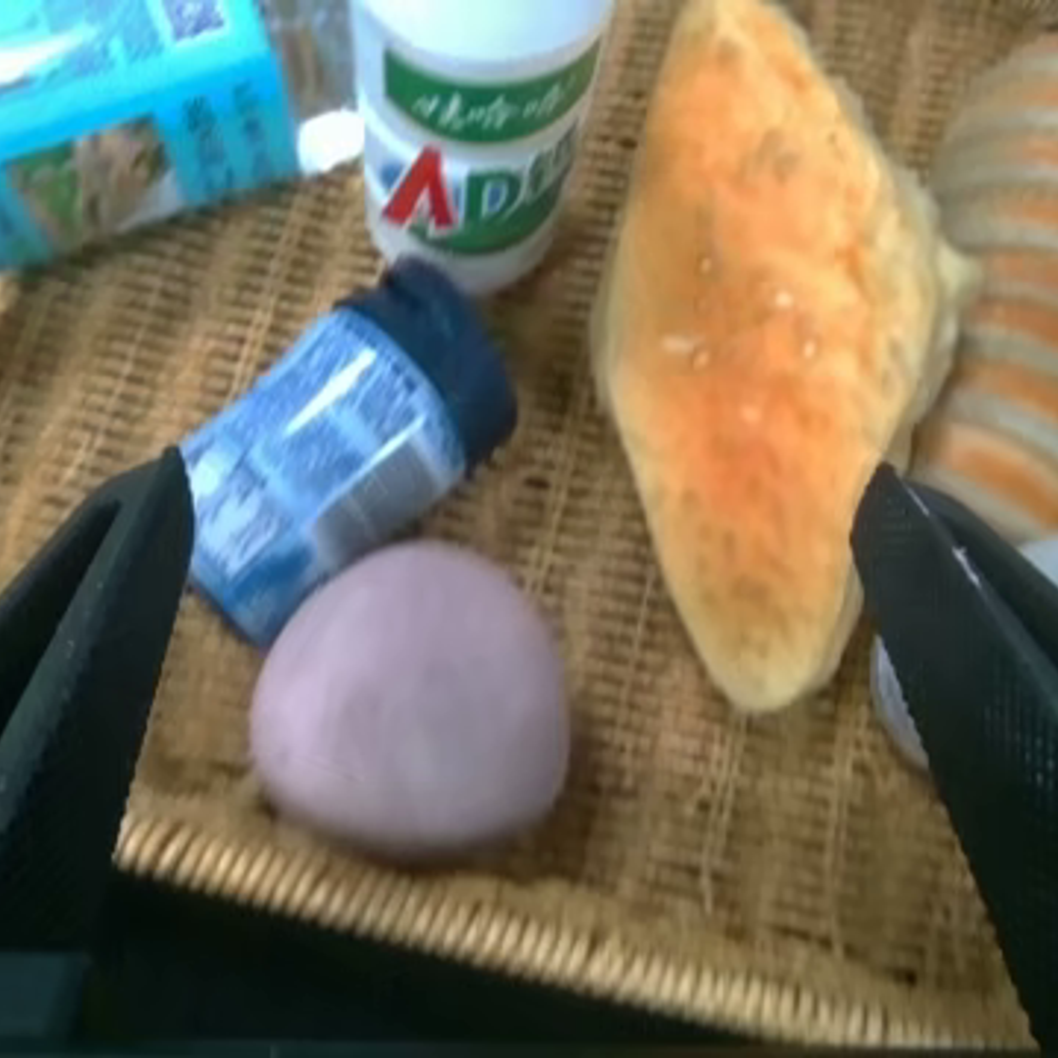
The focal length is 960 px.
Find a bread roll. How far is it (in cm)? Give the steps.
Location: (789, 283)
Opposite edges: (688, 627), (841, 90)
Apparent size = √((841 - 688)² + (627 - 90)²) = 558 px
Physical size ≈ 12.0 cm
Distance from the camera = focal length × physical size / apparent size = 960 × 12.0 / 558 = 20.6 cm
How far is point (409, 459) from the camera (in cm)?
20.4
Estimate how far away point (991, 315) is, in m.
0.221
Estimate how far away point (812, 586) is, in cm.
19.6
